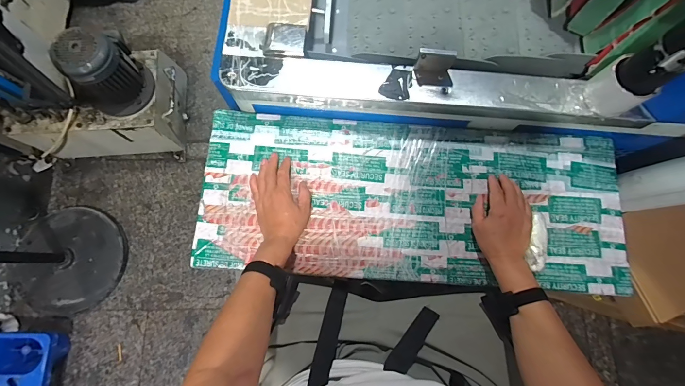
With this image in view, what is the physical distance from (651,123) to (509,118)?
10.29 inches

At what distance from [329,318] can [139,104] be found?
1.031 metres

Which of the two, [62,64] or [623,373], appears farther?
[623,373]

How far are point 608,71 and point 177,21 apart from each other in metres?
1.646

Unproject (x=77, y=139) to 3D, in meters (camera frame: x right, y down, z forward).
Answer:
(-1.072, -0.215, 1.302)

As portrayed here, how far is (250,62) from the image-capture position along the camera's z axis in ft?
2.003

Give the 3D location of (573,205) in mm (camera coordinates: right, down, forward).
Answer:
(463, 26, 645)

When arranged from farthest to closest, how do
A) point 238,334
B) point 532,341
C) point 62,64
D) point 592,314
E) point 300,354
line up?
point 592,314
point 62,64
point 300,354
point 532,341
point 238,334

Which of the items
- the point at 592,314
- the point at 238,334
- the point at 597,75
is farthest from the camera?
the point at 592,314

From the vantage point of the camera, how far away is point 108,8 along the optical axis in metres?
1.486

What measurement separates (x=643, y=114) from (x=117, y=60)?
1348 millimetres

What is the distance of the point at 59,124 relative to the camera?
111.4cm

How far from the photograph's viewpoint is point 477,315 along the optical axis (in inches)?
23.28

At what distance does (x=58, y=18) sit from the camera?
1.392 m

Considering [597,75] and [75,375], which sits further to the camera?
[75,375]

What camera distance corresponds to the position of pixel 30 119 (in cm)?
108.4

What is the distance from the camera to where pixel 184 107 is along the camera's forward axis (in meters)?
1.380

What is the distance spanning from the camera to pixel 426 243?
62.4 centimetres

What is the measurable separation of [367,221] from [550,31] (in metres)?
0.562

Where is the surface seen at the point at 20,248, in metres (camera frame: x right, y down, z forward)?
(-1.224, 0.211, 1.226)

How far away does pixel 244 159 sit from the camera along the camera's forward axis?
2.122 ft

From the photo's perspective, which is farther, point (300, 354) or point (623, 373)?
point (623, 373)

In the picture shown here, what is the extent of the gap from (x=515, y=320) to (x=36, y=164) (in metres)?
1.728
